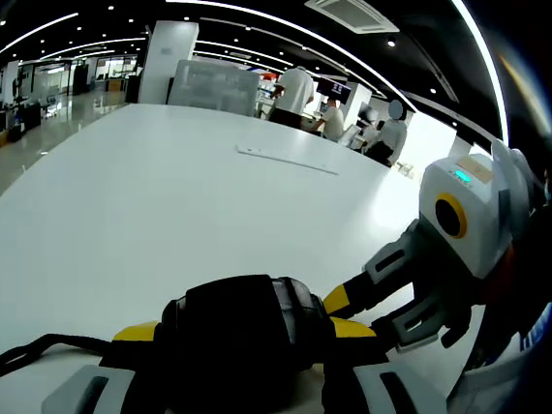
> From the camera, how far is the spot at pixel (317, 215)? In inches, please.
12.5
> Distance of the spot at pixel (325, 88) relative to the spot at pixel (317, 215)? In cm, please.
370.6
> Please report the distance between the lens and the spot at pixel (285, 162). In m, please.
0.491
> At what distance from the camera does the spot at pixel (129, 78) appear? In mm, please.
3141
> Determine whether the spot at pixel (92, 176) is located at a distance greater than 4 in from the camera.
yes
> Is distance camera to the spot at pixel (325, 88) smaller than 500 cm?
yes
